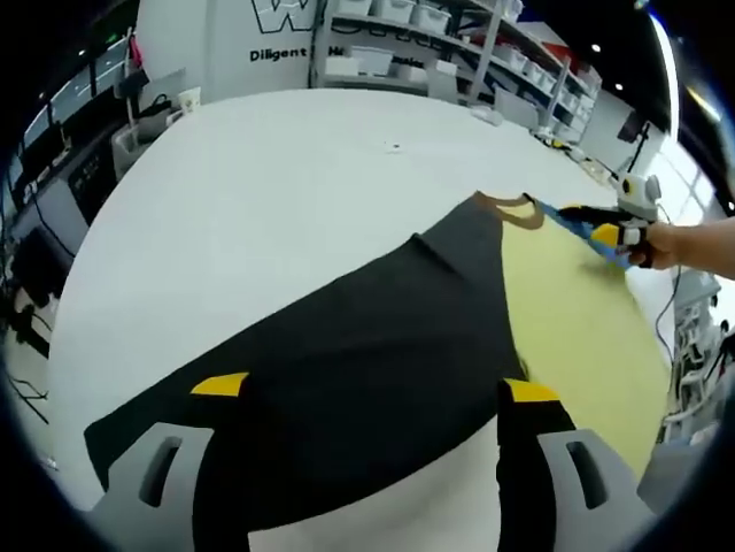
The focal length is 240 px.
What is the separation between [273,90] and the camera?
1.69 meters

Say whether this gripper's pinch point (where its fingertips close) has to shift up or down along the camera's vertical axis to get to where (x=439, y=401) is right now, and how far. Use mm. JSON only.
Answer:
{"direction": "down", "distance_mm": 23}

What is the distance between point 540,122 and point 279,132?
3.81 m

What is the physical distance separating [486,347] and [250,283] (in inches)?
6.68

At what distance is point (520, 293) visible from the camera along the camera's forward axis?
183mm

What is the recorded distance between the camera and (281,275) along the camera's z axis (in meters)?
0.17

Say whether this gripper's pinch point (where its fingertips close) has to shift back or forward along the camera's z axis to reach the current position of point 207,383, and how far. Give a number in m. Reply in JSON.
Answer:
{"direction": "back", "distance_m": 0.042}

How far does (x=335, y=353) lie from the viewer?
0.14m

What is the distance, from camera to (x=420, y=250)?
0.644 ft

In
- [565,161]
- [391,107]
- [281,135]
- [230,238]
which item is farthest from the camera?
[565,161]

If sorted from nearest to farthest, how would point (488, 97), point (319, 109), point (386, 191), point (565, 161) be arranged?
point (386, 191) → point (319, 109) → point (565, 161) → point (488, 97)

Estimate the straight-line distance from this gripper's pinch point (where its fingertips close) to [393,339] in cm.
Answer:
2.9

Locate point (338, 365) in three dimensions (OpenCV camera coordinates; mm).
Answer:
(-20, 51, 132)

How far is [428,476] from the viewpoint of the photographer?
3.80 inches

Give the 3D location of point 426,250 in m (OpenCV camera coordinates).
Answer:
(0.045, -0.021, 0.196)

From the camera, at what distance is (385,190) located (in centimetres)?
25.1

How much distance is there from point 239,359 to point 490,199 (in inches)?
12.26

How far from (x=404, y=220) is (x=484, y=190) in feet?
0.53

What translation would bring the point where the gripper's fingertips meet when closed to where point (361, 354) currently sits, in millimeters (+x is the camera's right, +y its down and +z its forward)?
(-4, -4, 13)

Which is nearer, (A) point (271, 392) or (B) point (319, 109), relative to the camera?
(A) point (271, 392)

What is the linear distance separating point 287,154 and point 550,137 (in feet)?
4.00

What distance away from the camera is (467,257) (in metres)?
0.20

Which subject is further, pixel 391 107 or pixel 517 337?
pixel 391 107

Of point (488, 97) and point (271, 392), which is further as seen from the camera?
point (488, 97)

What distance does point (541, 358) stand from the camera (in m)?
0.15

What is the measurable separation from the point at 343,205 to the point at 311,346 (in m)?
0.14

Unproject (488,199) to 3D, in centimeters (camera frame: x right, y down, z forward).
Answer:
(14.6, -9.5, 27.1)
